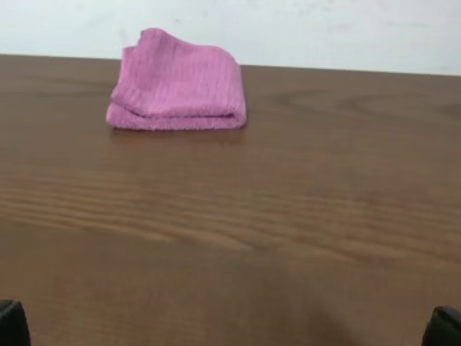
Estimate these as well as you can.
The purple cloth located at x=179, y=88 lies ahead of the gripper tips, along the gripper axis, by forty-one centimetres.
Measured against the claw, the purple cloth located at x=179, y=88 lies left.
